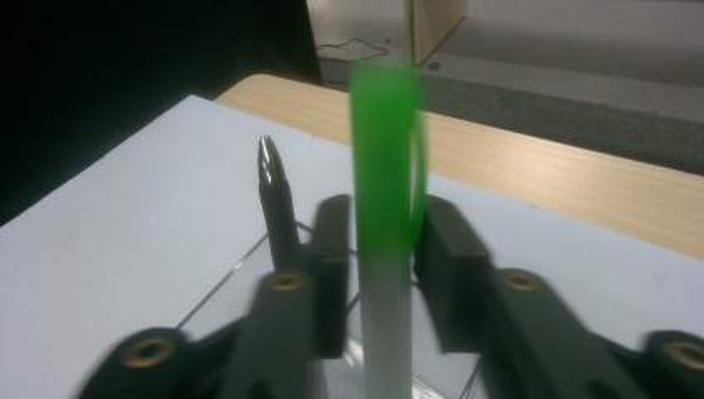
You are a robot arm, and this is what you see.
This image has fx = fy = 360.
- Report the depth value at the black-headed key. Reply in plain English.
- There isn't a black-headed key in this view.
